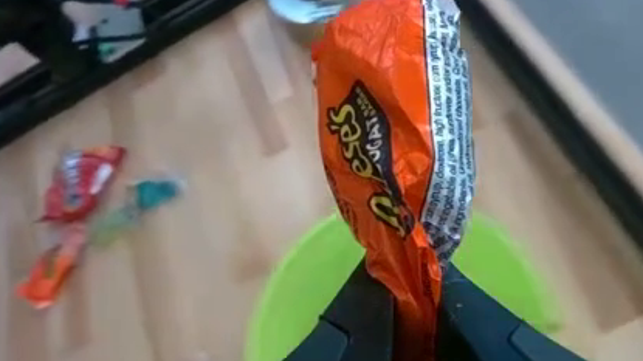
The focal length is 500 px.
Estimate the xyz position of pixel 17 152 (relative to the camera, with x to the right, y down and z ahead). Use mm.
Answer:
(-335, -30, 594)

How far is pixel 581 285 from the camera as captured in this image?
0.30m

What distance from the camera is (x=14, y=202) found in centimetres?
55.7

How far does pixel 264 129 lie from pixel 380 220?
0.39 meters

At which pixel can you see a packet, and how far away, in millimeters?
(397, 171), 85 millimeters

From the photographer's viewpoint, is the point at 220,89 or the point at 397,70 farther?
the point at 220,89

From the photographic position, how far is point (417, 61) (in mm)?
87

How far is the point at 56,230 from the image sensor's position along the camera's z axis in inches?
20.23

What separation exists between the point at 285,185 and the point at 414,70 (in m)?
0.35

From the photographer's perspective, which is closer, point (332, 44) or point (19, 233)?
point (332, 44)

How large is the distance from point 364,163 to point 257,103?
0.41m

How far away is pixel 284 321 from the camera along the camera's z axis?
0.887 ft

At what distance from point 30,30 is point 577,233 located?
20.54 inches

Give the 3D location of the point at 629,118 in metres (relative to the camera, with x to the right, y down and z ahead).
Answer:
(0.751, -0.152, 1.158)

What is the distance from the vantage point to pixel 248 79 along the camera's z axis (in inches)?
19.94

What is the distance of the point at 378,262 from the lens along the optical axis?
0.09 meters

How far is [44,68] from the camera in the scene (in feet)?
2.03

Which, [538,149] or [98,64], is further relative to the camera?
[98,64]
